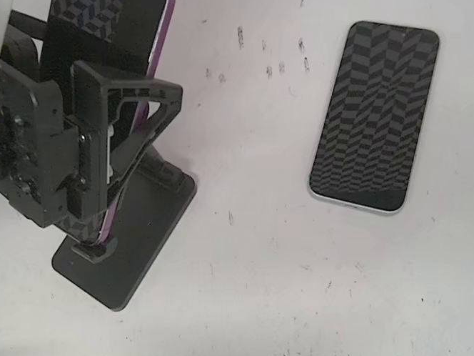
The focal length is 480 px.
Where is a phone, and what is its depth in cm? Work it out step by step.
Position in the image: (372, 126)
Opposite edges: (353, 204), (393, 25)
Span in the image = sqrt((393 - 353)^2 + (204 - 25)^2) = 183 px
Real span ≈ 15.3 cm
Distance = focal length * real span / span in the image = 480 * 15.3 / 183 = 40.1 cm
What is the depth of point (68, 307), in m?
0.375
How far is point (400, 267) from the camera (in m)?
0.345
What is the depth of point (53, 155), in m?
0.208
